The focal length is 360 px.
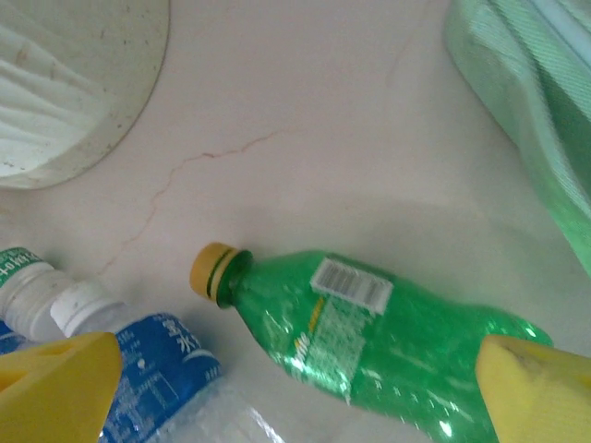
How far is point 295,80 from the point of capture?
0.212m

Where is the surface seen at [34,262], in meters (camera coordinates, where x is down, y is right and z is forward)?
(0.025, -0.160, 0.221)

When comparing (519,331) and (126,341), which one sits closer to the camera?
(519,331)

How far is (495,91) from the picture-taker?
6.19 inches

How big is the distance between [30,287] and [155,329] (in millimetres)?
88

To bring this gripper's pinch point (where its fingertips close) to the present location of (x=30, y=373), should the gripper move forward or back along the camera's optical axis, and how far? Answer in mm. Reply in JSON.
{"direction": "back", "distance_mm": 24}

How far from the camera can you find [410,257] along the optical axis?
0.630ft

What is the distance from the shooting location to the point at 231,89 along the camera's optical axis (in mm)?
222

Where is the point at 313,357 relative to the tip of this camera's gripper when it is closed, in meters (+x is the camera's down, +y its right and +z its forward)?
(0.020, 0.006, 0.050)

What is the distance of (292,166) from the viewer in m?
0.210

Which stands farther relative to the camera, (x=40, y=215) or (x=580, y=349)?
(x=40, y=215)

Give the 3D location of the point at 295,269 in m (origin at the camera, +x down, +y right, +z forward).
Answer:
(0.021, 0.001, 0.158)

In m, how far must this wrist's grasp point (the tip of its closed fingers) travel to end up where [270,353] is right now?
0.065

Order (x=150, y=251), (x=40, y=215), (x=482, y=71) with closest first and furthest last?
(x=482, y=71) < (x=150, y=251) < (x=40, y=215)

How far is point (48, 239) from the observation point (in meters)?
0.249

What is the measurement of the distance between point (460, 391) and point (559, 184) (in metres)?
0.083

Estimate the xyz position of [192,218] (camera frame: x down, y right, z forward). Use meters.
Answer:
(-0.002, -0.062, 0.224)

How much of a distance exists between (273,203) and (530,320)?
0.477ft

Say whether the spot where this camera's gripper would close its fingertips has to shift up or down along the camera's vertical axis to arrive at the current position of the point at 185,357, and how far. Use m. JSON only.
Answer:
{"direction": "down", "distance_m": 0.033}

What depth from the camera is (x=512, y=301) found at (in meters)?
0.179

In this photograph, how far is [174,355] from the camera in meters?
0.174

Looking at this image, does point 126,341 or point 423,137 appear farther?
point 423,137

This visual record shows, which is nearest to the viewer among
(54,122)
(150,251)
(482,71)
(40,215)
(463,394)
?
(463,394)

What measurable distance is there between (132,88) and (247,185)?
92mm

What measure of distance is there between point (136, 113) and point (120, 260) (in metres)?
0.096

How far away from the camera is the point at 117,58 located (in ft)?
0.649

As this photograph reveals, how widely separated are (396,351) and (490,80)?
121 millimetres
